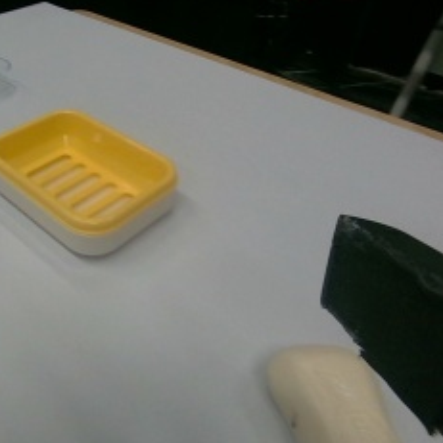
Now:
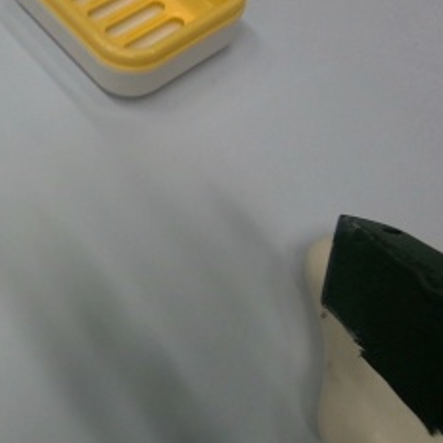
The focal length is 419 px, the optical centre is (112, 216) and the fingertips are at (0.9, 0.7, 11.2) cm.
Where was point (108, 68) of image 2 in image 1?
[76, 233]
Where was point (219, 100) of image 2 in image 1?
[171, 252]
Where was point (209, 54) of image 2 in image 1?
[157, 217]
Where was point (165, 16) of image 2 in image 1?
[118, 193]
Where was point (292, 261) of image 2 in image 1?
[253, 377]
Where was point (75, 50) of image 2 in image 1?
[47, 223]
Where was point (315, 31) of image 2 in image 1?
[236, 194]
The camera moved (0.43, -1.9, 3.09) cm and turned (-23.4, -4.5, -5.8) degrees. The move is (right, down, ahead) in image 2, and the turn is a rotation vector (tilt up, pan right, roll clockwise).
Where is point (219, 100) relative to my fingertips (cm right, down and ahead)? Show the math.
Match in image 1: (171, 252)
Lens distortion: small
Without the rotation = (171, 252) rotated by (23.4, 4.5, 5.8) degrees = (214, 84)
Shift in y = 84 - 100 = -16 px
Pixels from centre = 84 - 216 = -132 px
Depth = (focal length · move down - pixels from centre · move ahead) / shift = (419 · (-1.9) - (-132) · 3.09) / (-16) = (-796.1 - (-407.88)) / (-16) = -388.22 / (-16) = 24.3 cm
Right of the camera = (x - centre x) · depth / focal length = (219 - 112) · 24.3 / 419 = 6.2 cm
Down from the camera = (y - centre y) · depth / focal length = (100 - 216) · 24.3 / 419 = -6.7 cm
Offset = (right, down, depth) - fingertips = (6.2, -6.7, 24.3) - (0.9, 0.7, 11.2) = (5.3, -7.4, 13.1) cm
Is that point where the fingertips would close? no
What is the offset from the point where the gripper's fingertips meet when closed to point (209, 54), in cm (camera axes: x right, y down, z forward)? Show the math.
Match in image 1: (157, 217)
Lens distortion: small, but there's too little parallax to triangulate reliably
Depth ≈ 23.6 cm
Right of the camera = (x - centre x) · depth / focal length = (209 - 112) · 23.6 / 419 = 5.5 cm
Down from the camera = (y - centre y) · depth / focal length = (54 - 216) · 23.6 / 419 = -9.1 cm
Offset = (right, down, depth) - fingertips = (5.5, -9.1, 23.6) - (0.9, 0.7, 11.2) = (4.6, -9.8, 12.4) cm
Is that point where the fingertips would close? no
